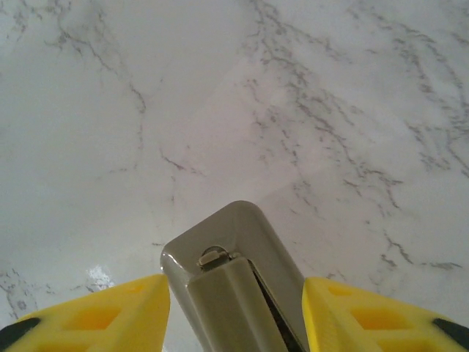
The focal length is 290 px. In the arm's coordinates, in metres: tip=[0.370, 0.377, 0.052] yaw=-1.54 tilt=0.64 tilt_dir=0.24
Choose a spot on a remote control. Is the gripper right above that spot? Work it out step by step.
Remote control: at (223, 246)
Where the gripper would land: (239, 286)
Offset right in the image ≈ -0.007 m
Offset up in the image ≈ 0.013 m
Image right, in the arm's axes = (cos(yaw), sin(yaw)) = (cos(-1.54), sin(-1.54)) = (0.031, -1.000)
Image up, in the arm's axes = (-sin(yaw), cos(yaw)) = (1.000, 0.031)
Move = offset right × image right + offset up × image up = -0.007 × (0.031, -1.000) + 0.013 × (1.000, 0.031) = (0.013, 0.007) m
New position = tip + move = (0.370, 0.377) + (0.013, 0.007) = (0.383, 0.384) m
Length of the move = √(0.013² + 0.007²) = 0.015 m
Lined up (within 0.02 m)? 0.015 < 0.02, so yes
